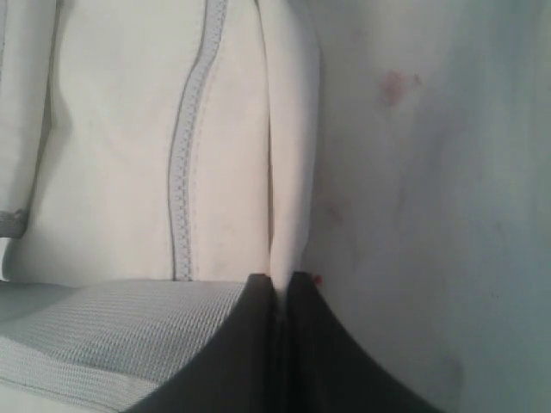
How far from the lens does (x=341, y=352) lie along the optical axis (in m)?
0.08

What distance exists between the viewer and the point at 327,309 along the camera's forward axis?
0.312 feet

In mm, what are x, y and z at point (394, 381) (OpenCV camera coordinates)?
(20, 32, 70)

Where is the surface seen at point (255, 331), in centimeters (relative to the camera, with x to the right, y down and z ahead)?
(-0.4, 2.9, 8.4)

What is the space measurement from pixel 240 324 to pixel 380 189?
9.2cm

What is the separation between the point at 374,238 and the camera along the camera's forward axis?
0.16 meters

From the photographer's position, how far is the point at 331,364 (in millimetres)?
74

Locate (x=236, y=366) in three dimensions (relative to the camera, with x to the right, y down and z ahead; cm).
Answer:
(-0.6, 3.0, 7.2)

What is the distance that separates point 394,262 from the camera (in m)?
0.16

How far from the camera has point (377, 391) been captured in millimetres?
66

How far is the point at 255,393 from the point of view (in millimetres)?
64

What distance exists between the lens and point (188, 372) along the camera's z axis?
0.07 meters

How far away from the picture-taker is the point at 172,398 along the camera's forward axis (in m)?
0.06
